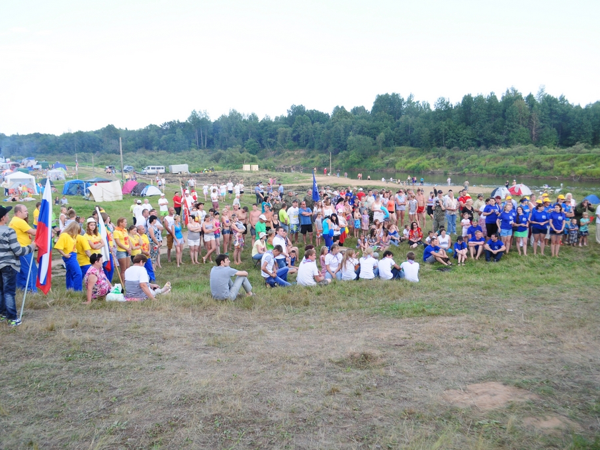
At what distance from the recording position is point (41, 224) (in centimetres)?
687

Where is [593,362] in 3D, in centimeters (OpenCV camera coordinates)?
(355, 166, 520)

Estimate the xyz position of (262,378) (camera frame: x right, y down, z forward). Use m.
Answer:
(-0.42, 1.72, 4.95)

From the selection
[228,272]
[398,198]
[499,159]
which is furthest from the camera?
[499,159]

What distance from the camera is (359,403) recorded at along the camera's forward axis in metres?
4.38

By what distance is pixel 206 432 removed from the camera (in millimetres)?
3928

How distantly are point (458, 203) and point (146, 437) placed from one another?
12.3 meters

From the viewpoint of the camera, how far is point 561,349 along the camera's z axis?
18.5ft

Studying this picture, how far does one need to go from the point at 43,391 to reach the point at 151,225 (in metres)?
7.25

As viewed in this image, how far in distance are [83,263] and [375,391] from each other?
21.4ft

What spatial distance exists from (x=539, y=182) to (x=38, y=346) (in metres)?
51.0

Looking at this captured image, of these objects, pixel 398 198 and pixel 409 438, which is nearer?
pixel 409 438

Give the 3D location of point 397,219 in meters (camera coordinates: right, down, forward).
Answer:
(3.67, -0.21, 16.30)

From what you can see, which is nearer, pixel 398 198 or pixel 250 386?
pixel 250 386

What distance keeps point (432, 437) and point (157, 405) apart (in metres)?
2.61

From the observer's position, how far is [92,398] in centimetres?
447

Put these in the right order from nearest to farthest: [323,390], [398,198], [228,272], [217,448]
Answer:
[217,448] < [323,390] < [228,272] < [398,198]

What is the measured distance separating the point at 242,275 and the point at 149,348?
2655 millimetres

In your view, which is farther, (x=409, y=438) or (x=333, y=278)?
(x=333, y=278)

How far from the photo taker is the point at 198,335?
6.39m

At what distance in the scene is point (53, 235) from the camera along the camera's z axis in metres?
13.3

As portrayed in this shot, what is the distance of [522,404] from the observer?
4.28 metres

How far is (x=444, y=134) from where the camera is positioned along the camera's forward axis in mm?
79173
